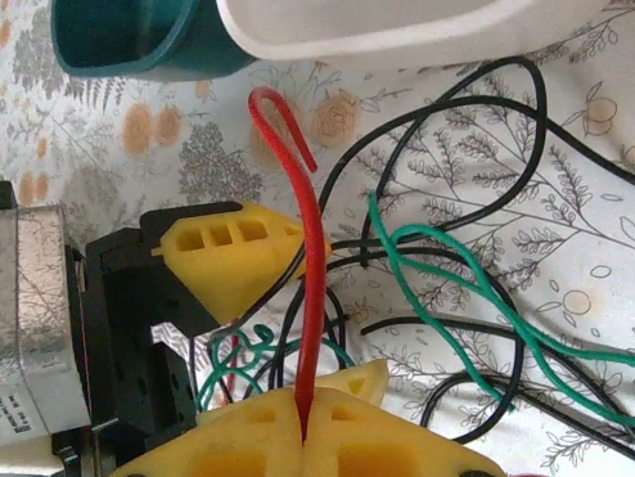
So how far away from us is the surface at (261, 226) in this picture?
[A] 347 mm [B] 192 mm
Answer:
[B]
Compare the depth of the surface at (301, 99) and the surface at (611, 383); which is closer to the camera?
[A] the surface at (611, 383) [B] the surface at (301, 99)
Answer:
[A]
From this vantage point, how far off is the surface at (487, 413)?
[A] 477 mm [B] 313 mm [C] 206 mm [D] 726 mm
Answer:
[C]
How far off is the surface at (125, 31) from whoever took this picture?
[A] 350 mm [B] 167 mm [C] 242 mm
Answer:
[A]
